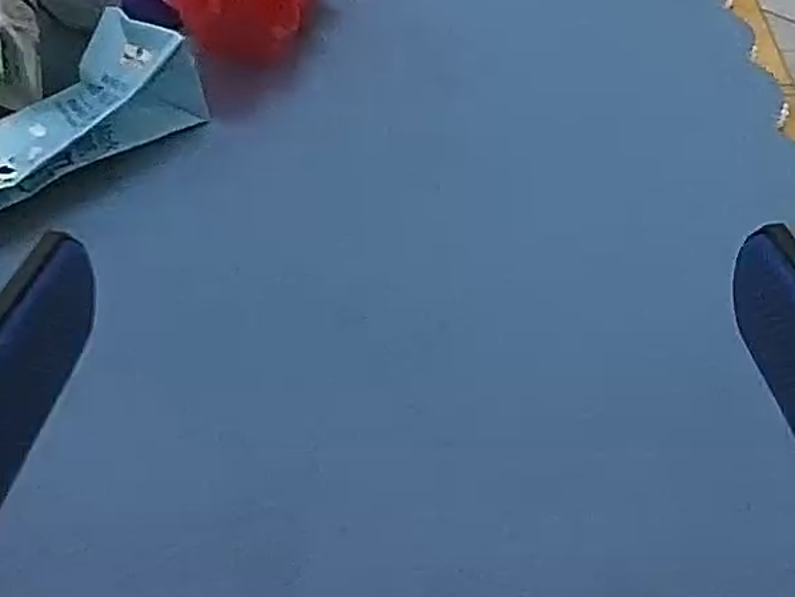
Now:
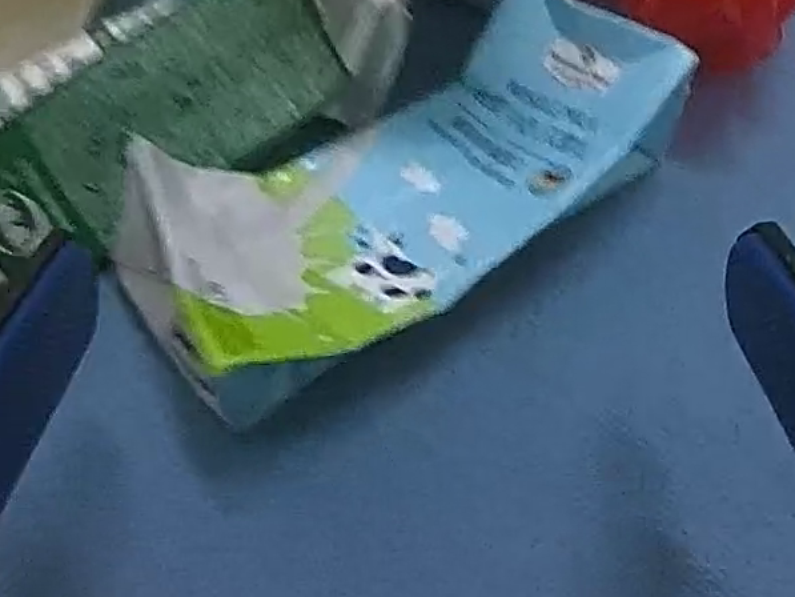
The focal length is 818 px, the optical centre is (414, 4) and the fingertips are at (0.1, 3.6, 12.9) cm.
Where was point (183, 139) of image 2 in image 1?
out of view
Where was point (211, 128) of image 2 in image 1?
out of view
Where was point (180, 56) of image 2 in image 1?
out of view
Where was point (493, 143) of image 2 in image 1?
[81, 107]
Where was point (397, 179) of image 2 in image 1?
[25, 130]
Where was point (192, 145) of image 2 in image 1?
out of view
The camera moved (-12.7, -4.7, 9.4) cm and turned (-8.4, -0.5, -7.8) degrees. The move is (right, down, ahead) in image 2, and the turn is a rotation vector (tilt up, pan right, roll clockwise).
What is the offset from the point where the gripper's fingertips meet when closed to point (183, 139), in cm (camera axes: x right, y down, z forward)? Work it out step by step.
Match in image 1: out of view, so can't triangulate
Depth ≈ 16.2 cm
Right of the camera ≈ -4.8 cm
Down from the camera ≈ 2.8 cm
Offset = (right, down, depth) - fingertips = (-4.8, 2.8, 16.2) - (0.1, 3.6, 12.9) = (-4.9, -0.8, 3.3) cm
Is that point where the fingertips would close? no
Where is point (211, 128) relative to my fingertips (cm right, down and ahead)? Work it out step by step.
Match in image 1: out of view, so can't triangulate
Depth ≈ 16.4 cm
Right of the camera ≈ -4.2 cm
Down from the camera ≈ 2.6 cm
Offset = (right, down, depth) - fingertips = (-4.2, 2.6, 16.4) - (0.1, 3.6, 12.9) = (-4.3, -1.0, 3.5) cm
Is that point where the fingertips would close? no
